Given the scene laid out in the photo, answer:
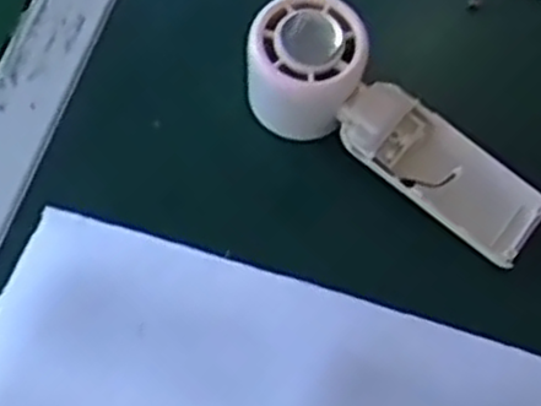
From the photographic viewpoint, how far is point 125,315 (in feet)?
1.287

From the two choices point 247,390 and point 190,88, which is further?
point 190,88

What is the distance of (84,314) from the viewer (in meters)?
0.392

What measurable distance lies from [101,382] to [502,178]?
213 mm

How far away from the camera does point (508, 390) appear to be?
390 mm

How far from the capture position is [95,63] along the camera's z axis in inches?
18.67

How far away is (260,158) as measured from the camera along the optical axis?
0.474 meters

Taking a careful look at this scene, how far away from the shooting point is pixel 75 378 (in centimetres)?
38.3

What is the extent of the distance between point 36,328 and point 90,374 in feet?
0.103

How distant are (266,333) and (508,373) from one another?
0.108 m

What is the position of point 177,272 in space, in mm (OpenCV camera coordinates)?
(-42, 31, 401)

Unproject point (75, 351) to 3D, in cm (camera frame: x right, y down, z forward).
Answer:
(-8.4, 6.4, 38.7)

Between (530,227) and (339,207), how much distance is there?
0.334ft

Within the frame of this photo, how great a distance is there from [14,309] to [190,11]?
0.197m

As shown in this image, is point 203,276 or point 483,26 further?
point 483,26

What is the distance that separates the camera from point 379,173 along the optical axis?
0.434 meters

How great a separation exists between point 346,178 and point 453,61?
0.092 m

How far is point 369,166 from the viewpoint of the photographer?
43.4cm

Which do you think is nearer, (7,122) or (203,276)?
(203,276)

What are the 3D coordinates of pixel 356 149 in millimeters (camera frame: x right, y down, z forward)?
(42, -26, 431)

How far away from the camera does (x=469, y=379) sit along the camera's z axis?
0.391 m
